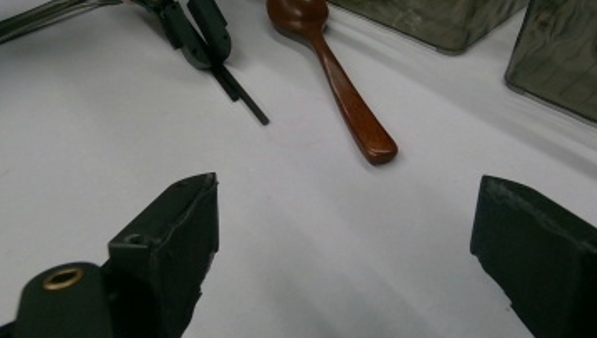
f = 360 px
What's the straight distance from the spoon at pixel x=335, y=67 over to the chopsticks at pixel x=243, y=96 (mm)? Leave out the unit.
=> 57
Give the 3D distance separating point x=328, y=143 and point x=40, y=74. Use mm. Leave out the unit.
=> 227
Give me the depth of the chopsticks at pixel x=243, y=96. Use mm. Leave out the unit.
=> 216
